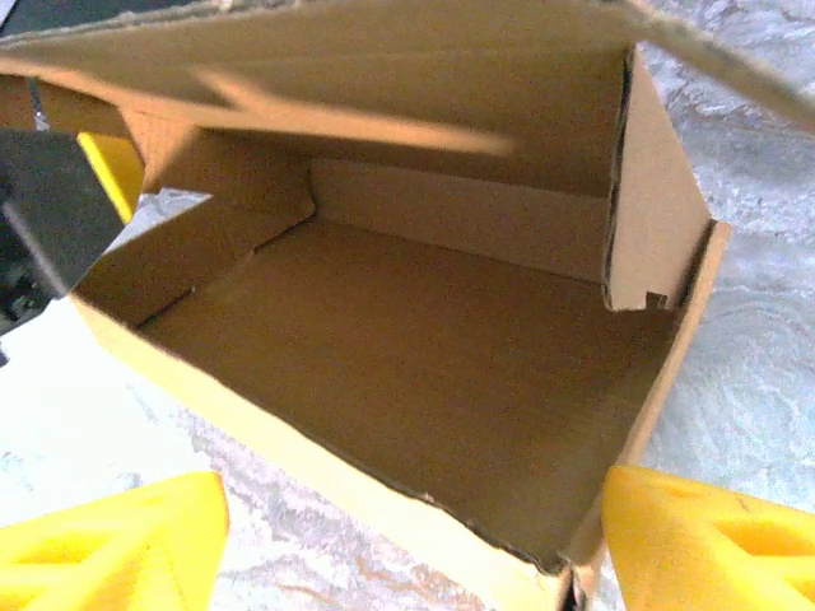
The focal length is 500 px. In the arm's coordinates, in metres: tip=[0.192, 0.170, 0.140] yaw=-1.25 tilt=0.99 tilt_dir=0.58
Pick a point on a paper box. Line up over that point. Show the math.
Paper box: pixel (408, 369)
Where the gripper would land: (528, 534)
Offset right in the image ≈ -0.035 m
Offset up in the image ≈ 0.061 m
Image right, in the arm's axes = (cos(yaw), sin(yaw)) = (cos(-1.25), sin(-1.25)) = (0.315, -0.949)
Image up, in the arm's axes = (-sin(yaw), cos(yaw)) = (0.949, 0.315)
Move = offset right × image right + offset up × image up = -0.035 × (0.315, -0.949) + 0.061 × (0.949, 0.315) = (0.047, 0.052) m
New position = tip + move = (0.192, 0.170) + (0.047, 0.052) = (0.239, 0.222) m
Length of the move = √(0.047² + 0.052²) = 0.070 m
Lined up already (within 0.02 m)? 0.070 ≥ 0.02, so no
